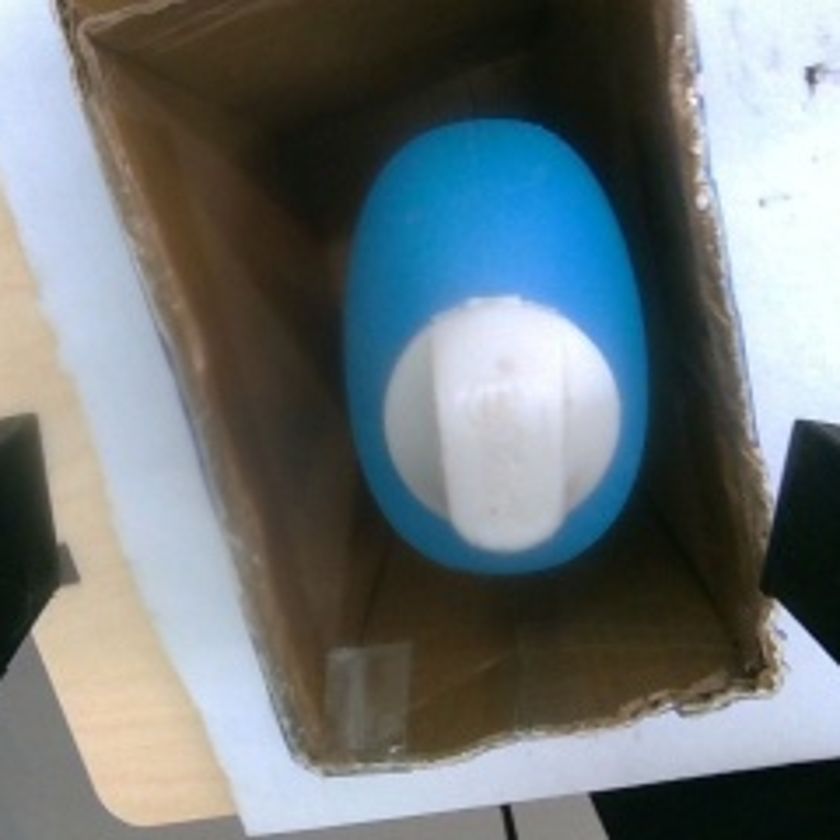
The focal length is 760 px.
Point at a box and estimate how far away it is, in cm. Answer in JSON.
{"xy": [257, 96], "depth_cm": 20.5}
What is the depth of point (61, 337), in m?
0.338
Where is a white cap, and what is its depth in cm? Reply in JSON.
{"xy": [498, 397], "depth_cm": 10.1}
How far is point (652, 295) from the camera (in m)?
0.155
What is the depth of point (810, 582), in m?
0.089
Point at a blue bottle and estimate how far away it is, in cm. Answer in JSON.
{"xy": [495, 341], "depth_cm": 10.3}
